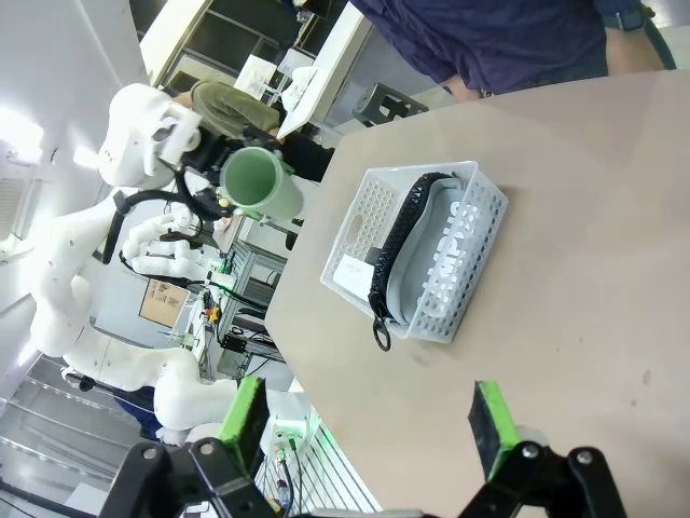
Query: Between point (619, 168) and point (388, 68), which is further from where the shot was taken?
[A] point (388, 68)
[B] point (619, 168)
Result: A
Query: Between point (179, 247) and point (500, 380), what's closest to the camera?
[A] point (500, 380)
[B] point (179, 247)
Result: A
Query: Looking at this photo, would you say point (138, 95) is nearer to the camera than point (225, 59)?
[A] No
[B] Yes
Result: B
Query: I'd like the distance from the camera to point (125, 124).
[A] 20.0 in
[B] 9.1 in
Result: A
